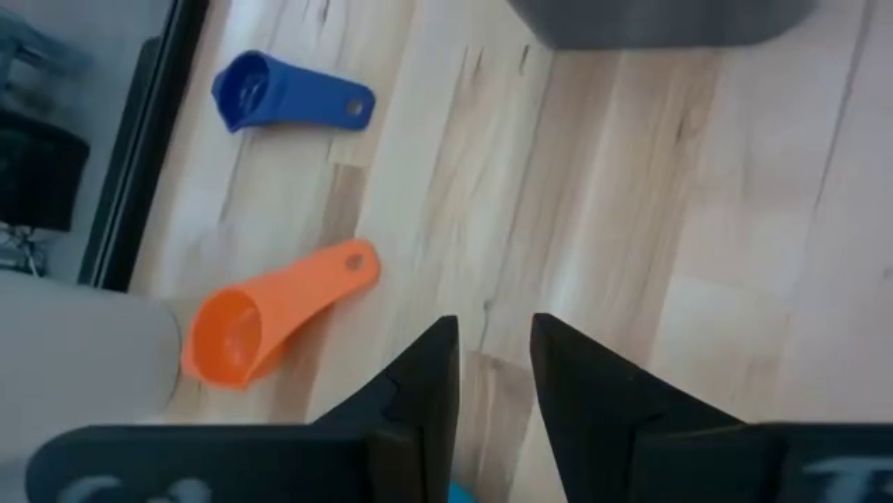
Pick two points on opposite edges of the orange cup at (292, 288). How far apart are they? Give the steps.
Actual size ≈ 12.8 cm
Edge pixels: (191, 375), (350, 240)
Size in pixels = sqrt((350 - 191)^2 + (375 - 240)^2) = 209 px
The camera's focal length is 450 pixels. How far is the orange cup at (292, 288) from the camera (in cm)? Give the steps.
Depth = focal length * actual size / size in pixels = 450 * 12.8 / 209 = 27.6 cm
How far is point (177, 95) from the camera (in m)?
0.382
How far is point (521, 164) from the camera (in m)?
0.231
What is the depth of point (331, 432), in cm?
3.5
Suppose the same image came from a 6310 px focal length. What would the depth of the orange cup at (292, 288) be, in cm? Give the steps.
Depth = focal length * actual size / size in pixels = 6310 * 12.8 / 209 = 386.4 cm
